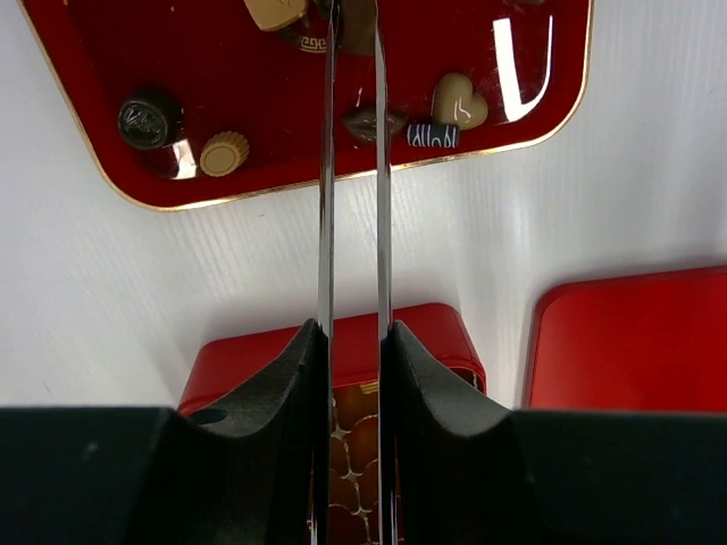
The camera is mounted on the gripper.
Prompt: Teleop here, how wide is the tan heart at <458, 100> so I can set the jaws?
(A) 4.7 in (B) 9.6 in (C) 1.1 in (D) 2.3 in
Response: C

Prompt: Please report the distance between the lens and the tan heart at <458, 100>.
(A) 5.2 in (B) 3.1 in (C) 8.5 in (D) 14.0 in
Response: C

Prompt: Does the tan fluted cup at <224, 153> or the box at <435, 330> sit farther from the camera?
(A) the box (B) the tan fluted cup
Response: A

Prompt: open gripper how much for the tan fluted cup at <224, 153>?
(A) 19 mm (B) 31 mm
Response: A

